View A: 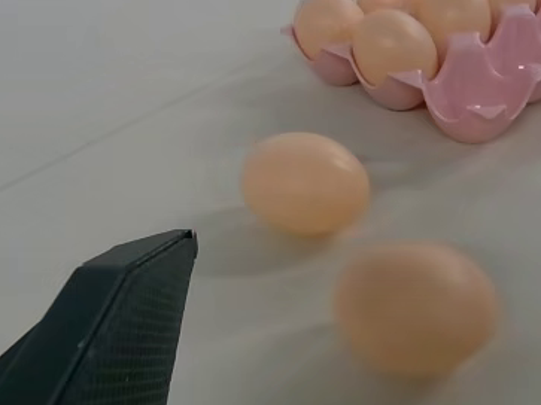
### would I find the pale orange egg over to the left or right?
right

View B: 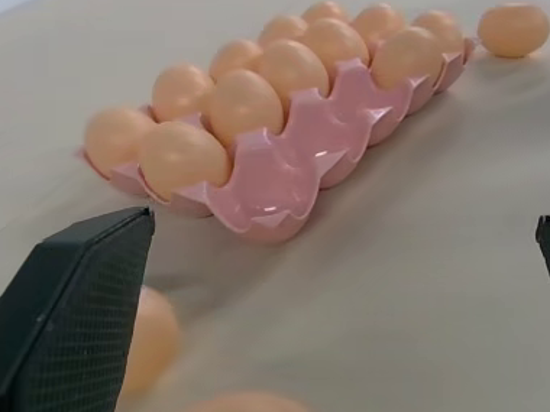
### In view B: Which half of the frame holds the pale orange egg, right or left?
left

